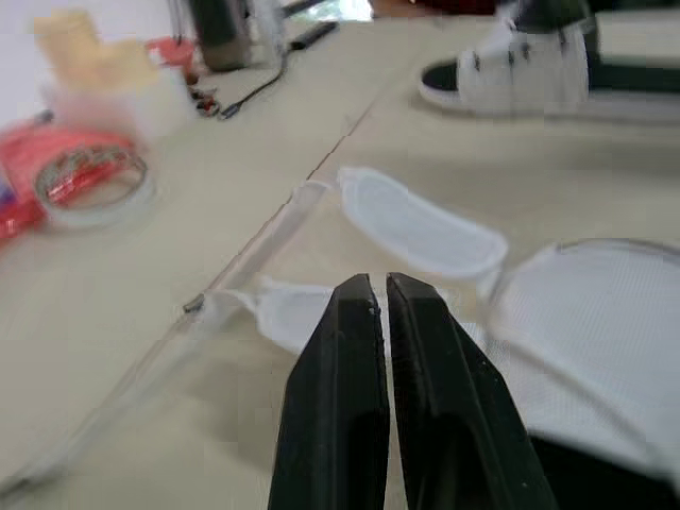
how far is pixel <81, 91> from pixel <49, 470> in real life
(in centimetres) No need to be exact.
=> approx. 37 cm
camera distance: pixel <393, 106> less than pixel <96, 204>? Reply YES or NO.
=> NO
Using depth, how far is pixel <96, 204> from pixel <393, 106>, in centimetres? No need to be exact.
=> approx. 29 cm
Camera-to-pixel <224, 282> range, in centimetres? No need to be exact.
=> approx. 26 cm
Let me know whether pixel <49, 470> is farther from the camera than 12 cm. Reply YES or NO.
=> YES
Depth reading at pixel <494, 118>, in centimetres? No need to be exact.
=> approx. 38 cm
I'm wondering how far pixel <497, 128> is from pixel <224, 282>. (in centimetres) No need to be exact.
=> approx. 27 cm
